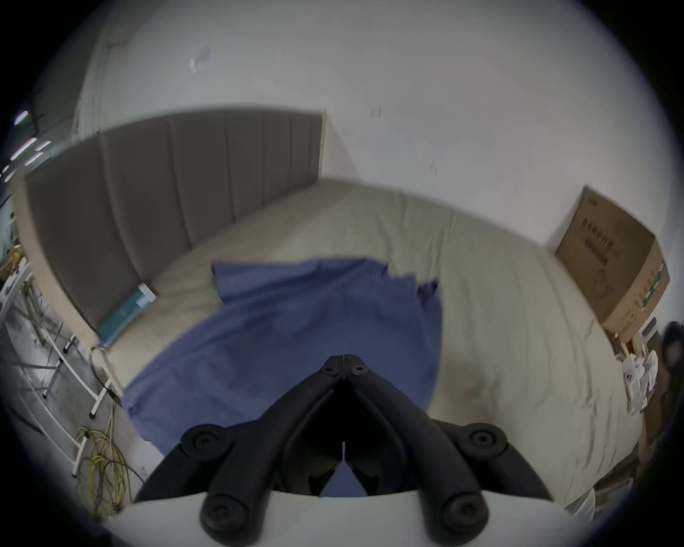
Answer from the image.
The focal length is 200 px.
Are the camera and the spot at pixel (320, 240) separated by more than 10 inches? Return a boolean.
true
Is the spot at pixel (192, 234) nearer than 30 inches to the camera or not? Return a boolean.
true
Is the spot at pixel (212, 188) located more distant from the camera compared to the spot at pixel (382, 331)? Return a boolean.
true
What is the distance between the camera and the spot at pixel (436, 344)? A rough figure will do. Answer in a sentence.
The spot at pixel (436, 344) has a depth from the camera of 11 inches.
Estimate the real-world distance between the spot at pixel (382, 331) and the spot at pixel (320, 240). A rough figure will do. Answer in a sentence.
In the real scene, the spot at pixel (382, 331) and the spot at pixel (320, 240) are separated by 11 inches, point to point.
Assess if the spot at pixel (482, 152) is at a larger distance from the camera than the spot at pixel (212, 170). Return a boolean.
true
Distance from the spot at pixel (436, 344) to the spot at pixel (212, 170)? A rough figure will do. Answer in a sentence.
From the spot at pixel (212, 170) to the spot at pixel (436, 344) it is 24 inches.
